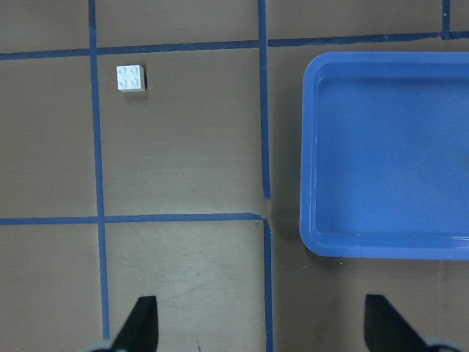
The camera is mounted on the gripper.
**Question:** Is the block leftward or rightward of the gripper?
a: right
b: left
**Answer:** b

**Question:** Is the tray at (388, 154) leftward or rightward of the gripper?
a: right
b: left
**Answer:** a

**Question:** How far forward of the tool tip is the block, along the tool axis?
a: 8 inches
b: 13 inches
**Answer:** b

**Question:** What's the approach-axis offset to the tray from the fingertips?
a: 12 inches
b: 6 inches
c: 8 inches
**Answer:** a

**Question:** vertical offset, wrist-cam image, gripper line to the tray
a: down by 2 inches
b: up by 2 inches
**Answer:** b

